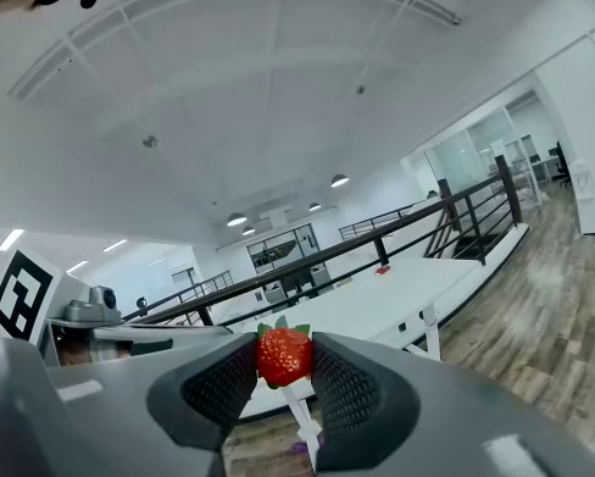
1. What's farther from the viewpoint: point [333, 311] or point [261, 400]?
Point [261, 400]
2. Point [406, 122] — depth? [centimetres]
345.7cm
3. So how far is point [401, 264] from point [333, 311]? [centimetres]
61.5cm
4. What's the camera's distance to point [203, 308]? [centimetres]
114.1cm
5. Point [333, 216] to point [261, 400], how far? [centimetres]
836.5cm
